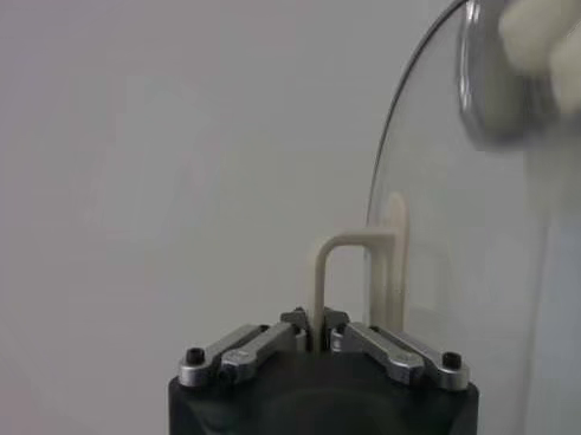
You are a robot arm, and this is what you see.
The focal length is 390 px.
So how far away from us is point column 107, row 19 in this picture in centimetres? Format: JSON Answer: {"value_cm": 59}
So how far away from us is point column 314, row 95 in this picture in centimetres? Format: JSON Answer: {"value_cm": 57}
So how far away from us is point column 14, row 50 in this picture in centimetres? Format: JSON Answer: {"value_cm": 61}
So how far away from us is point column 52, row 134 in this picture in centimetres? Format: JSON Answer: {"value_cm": 61}
